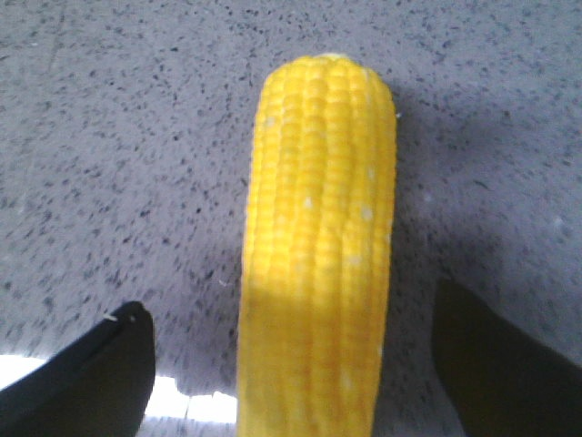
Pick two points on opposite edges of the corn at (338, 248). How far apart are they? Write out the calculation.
Real span ≈ 4.6 cm
Edges: (244, 242), (390, 252)
Span in pixels = √((390 − 244)² + (252 − 242)²) = 146 px
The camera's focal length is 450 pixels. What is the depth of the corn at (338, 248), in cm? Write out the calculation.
Depth = focal length × real span / span in pixels = 450 × 4.6 / 146 = 14.2 cm
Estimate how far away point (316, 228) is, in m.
0.133
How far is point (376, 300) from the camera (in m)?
0.137
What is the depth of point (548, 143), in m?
0.187
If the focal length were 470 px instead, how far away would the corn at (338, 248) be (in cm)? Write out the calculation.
Depth = focal length × real span / span in pixels = 470 × 4.6 / 146 = 14.8 cm
